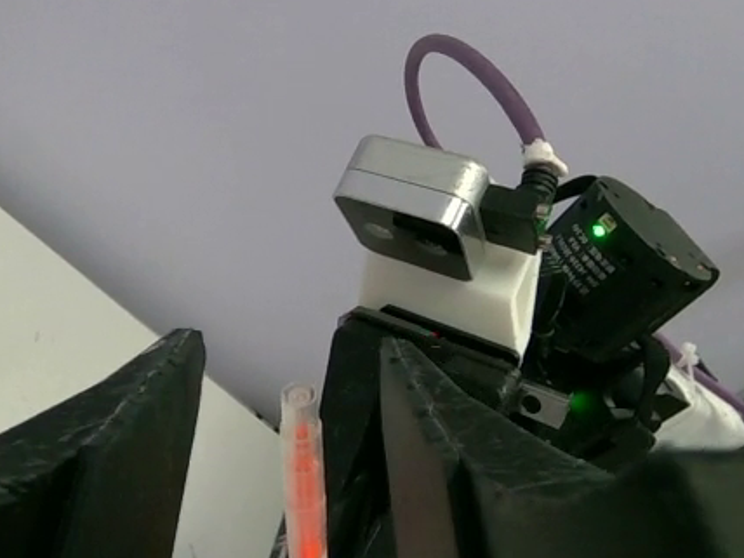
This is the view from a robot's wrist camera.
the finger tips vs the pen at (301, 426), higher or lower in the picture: Higher.
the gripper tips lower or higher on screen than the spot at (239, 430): Higher.
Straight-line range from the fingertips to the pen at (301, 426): 1.9 centimeters.
